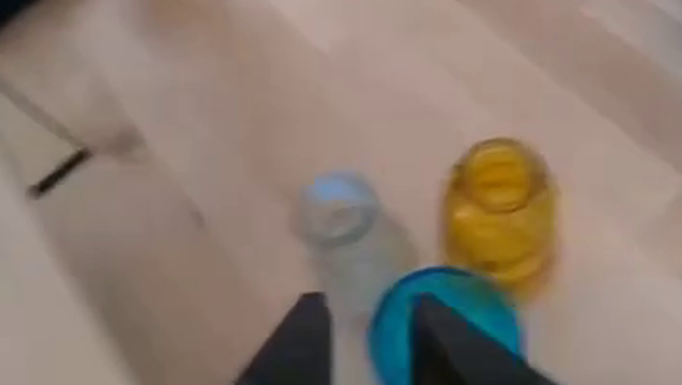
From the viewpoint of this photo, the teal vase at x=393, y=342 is 27.9 cm away.
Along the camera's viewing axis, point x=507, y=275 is 32.1 cm out.
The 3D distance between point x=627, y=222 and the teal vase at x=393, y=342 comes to 17.2 cm.
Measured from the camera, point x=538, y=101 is 40.6 cm away.
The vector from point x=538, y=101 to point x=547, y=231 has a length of 13.8 cm.
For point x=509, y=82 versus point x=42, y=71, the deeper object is point x=42, y=71.
